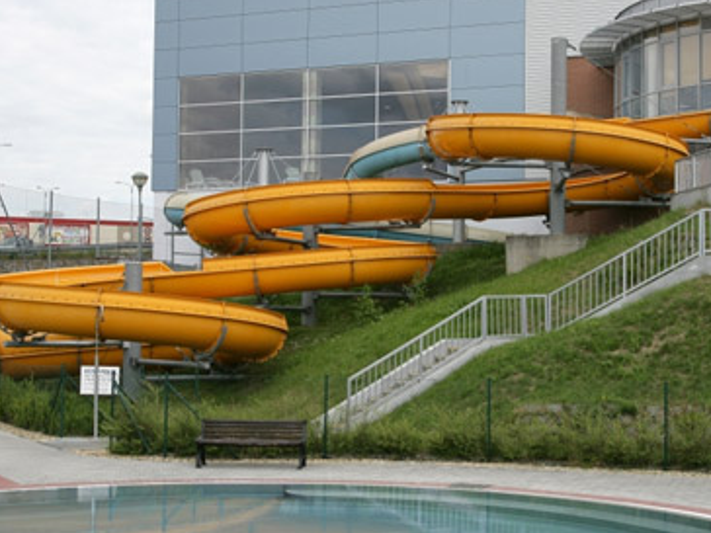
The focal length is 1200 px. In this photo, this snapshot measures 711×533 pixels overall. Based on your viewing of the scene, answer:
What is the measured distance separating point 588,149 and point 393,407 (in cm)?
1011

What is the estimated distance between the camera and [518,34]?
1734 inches

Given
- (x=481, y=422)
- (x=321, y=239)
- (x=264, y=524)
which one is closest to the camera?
(x=264, y=524)

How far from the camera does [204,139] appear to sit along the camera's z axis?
49.4 metres

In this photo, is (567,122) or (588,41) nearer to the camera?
(567,122)

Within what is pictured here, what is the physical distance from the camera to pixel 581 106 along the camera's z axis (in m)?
41.4

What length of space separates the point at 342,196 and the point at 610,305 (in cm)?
989

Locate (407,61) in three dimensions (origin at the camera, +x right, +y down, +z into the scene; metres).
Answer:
(1.99, -7.87, 45.93)

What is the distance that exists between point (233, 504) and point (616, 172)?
65.4 feet

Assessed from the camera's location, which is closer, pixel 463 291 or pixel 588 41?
pixel 463 291

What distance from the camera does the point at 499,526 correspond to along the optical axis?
45.4ft

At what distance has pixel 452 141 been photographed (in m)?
29.3

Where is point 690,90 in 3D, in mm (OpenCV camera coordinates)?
(9975, -5235, 35235)

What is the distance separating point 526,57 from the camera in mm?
43853

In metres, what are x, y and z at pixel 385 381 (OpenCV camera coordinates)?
(0.58, 2.19, 22.91)

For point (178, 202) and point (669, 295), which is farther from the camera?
point (178, 202)

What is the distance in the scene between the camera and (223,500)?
628 inches

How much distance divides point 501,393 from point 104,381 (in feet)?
23.3

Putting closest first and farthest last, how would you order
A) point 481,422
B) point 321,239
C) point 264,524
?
point 264,524 < point 481,422 < point 321,239

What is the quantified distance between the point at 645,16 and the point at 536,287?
1340 centimetres

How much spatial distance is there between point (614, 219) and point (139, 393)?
14040 millimetres

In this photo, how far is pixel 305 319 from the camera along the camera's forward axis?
32.4 meters

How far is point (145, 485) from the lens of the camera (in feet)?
56.5
